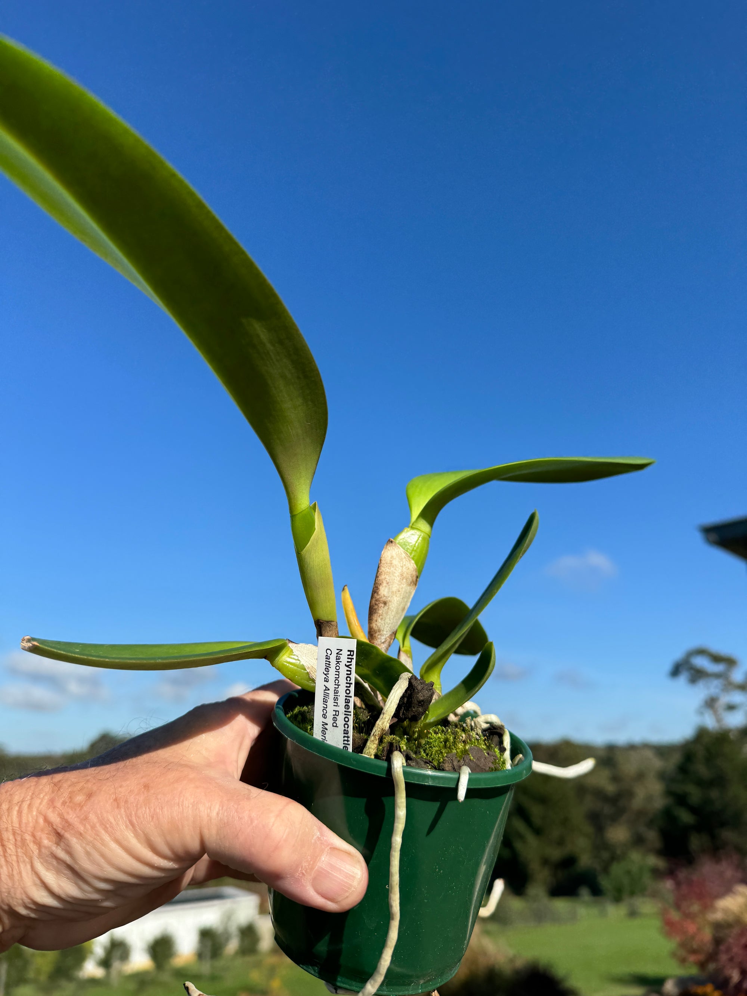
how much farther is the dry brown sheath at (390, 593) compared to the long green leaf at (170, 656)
57 mm.
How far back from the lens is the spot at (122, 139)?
249 mm.
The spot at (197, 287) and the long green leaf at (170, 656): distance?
132 mm.
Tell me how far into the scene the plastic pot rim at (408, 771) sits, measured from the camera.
273 mm.
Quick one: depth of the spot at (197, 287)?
270 mm.
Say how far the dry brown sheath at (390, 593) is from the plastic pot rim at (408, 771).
80 mm.
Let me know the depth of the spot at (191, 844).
297 mm.
